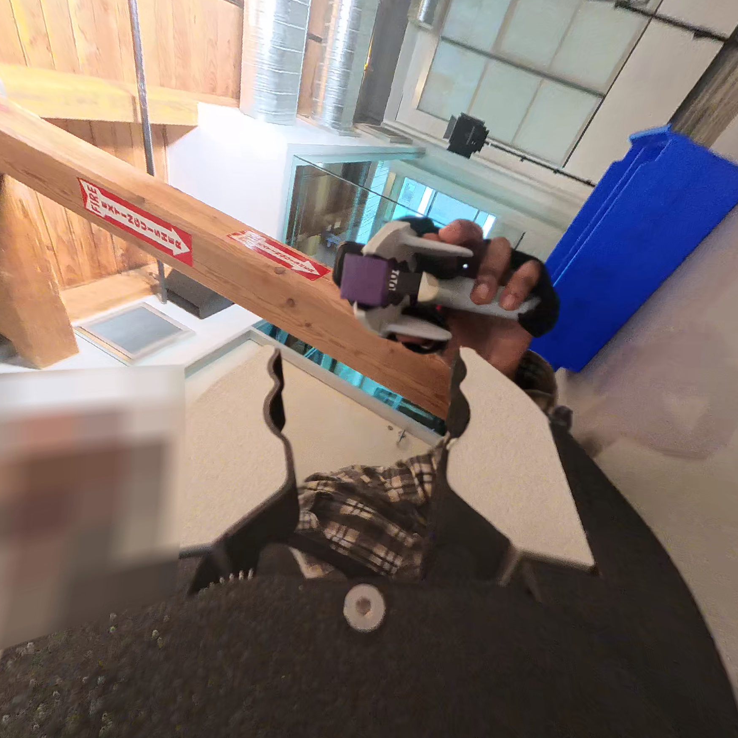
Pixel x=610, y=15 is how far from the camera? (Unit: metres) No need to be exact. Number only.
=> 3.44
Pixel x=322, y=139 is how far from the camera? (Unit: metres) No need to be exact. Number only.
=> 2.65
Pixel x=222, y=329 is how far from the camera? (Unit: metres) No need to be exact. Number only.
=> 2.70
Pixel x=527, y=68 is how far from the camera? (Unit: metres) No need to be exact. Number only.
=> 3.86
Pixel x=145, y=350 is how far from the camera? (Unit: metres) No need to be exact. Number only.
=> 2.33
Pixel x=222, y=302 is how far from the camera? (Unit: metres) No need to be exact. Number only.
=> 2.77
